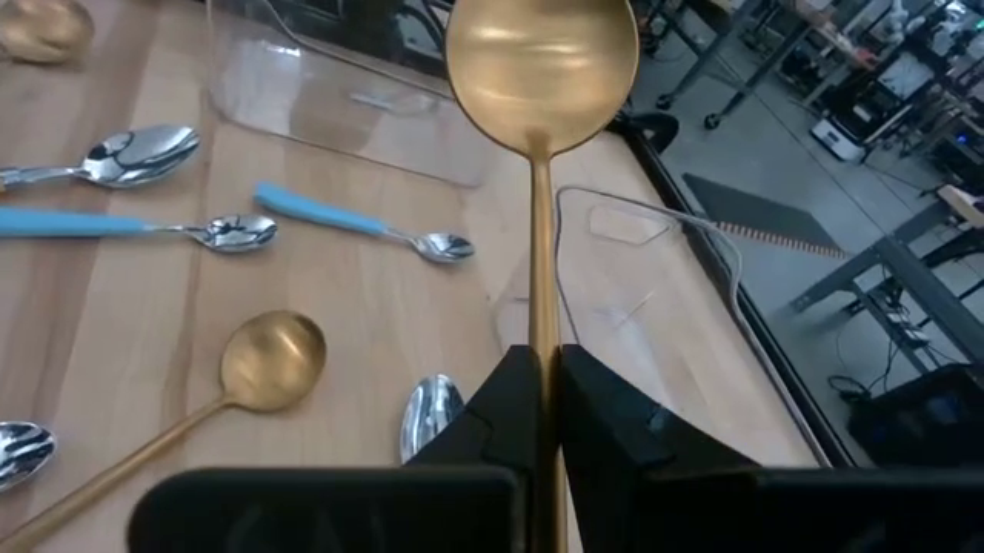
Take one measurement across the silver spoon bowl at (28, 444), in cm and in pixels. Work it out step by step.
Physical size ≈ 2.1 cm
Edges: (28, 423), (28, 478)
Size in pixels = 478 − 423 = 55 px
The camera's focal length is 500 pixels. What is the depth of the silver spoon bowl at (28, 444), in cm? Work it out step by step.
Depth = focal length × physical size ÷ size in pixels = 500 × 2.1 ÷ 55 = 19.1 cm
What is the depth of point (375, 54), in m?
0.50
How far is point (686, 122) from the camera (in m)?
3.52
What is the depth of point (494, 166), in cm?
48.5
